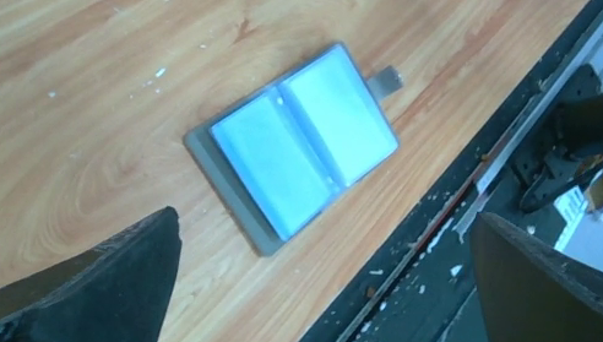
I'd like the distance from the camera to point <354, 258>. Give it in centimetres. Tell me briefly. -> 42.4 centimetres from the camera.
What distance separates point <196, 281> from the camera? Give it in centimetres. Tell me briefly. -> The depth is 36.2 centimetres.
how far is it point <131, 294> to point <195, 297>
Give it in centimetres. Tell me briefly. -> Estimated: 25.3 centimetres.
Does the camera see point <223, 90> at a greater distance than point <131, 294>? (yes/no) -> Yes.
